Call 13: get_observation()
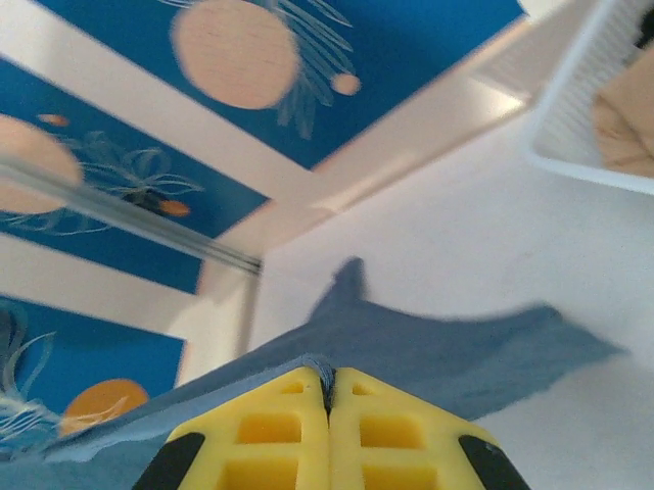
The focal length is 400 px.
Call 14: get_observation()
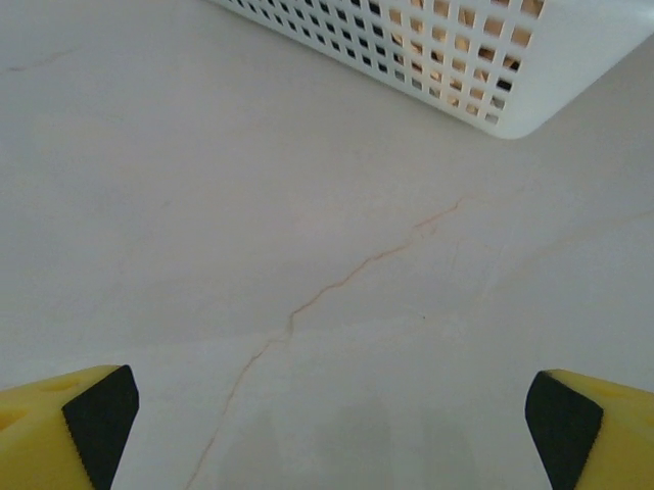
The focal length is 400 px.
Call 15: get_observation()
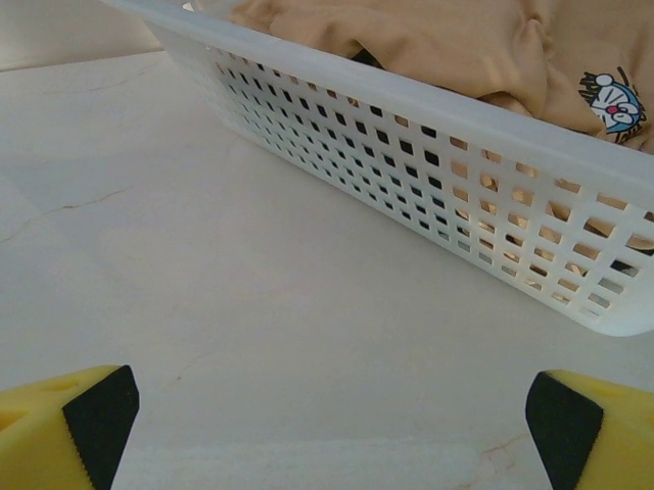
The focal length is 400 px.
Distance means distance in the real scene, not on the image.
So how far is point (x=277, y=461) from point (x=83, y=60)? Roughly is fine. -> 47cm
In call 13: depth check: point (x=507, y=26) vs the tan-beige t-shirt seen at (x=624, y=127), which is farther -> point (x=507, y=26)
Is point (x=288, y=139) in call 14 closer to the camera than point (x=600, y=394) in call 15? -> no
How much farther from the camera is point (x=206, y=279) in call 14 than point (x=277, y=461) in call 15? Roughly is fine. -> 4cm
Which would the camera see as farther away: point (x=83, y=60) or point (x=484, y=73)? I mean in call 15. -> point (x=83, y=60)
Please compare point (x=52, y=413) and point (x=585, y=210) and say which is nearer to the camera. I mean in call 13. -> point (x=585, y=210)
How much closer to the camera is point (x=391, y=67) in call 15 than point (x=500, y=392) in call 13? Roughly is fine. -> 30cm
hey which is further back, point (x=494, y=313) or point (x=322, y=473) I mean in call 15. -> point (x=494, y=313)
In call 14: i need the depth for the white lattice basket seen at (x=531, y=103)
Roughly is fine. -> 17cm
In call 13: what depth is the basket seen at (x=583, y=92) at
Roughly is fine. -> 44cm
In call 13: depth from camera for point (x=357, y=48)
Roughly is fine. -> 54cm
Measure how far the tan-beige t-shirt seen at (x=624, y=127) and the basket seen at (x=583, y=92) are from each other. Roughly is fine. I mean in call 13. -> 7cm
